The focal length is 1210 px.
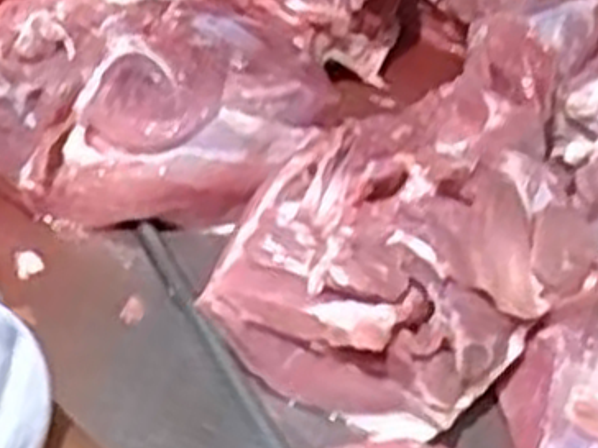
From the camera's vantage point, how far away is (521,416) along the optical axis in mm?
722

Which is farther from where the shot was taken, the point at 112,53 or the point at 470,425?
the point at 112,53

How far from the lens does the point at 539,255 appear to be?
0.739 m

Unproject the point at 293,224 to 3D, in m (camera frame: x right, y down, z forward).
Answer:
(-0.004, 0.000, 0.751)

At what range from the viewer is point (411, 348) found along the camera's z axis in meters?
0.706

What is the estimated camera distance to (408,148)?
795 mm

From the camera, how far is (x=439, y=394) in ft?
2.327

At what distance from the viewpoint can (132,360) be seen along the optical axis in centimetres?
75.9

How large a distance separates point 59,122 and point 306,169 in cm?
16.9

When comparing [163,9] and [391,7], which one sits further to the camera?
[391,7]

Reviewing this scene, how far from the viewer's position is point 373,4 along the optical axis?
963 mm

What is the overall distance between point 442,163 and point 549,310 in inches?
4.35

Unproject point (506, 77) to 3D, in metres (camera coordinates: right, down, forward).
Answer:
(0.147, -0.104, 0.874)

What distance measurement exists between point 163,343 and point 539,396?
0.229 metres

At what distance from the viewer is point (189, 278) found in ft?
2.584

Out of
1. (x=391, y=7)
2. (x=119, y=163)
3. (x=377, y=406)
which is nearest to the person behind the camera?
(x=377, y=406)

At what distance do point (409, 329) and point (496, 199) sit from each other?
10.3 cm

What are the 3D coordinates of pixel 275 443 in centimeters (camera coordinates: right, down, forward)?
(-1.4, 12.6, 70.5)

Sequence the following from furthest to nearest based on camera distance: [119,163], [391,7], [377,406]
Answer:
1. [391,7]
2. [119,163]
3. [377,406]

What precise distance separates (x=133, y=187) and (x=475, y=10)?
35.4cm

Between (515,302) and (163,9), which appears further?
(163,9)

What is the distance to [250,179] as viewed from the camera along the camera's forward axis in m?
0.812

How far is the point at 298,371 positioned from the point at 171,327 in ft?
0.328
